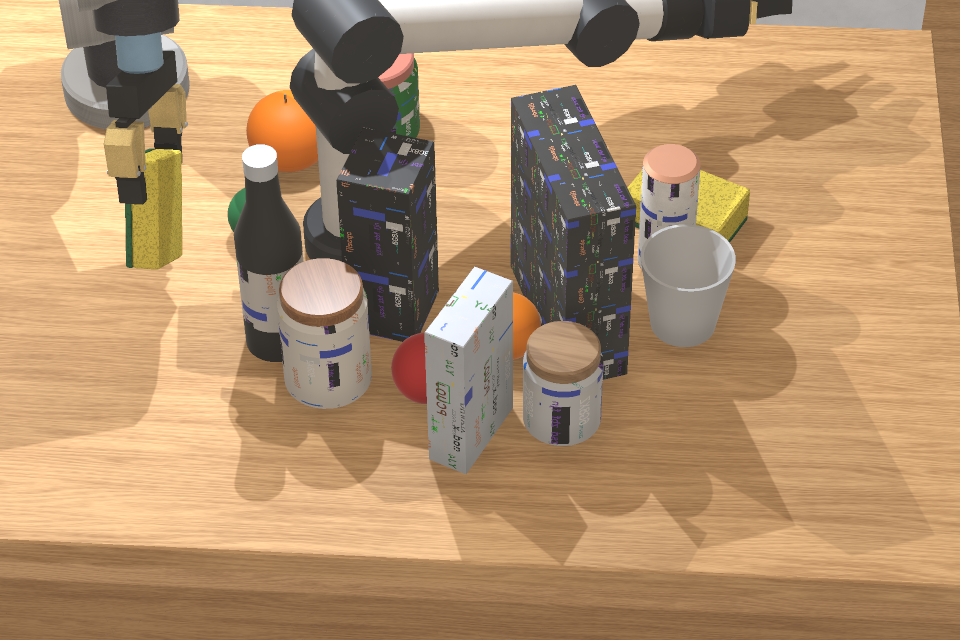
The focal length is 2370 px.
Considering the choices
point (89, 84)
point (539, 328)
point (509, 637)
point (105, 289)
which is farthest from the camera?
point (509, 637)

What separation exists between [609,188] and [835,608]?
4.020ft

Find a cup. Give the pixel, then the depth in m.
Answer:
(686, 282), 2.231 m

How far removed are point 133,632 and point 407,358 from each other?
1105 mm

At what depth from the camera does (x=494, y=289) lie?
2.028 metres

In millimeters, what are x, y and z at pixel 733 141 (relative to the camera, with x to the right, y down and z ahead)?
(257, -181, 2402)

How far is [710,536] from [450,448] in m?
0.240

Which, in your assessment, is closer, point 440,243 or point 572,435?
point 572,435

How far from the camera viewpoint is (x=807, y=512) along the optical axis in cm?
207.0

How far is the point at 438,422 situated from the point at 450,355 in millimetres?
94

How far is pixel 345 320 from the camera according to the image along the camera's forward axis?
208.4cm

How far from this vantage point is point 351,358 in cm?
211.5

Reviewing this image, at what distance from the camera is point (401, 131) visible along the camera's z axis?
237.1 centimetres

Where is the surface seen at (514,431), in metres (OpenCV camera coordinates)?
(0.031, 0.100, 2.137)

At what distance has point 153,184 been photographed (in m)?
2.150

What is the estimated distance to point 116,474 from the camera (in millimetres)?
2107

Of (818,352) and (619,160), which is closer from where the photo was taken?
(818,352)

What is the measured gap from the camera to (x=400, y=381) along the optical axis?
213.1 cm
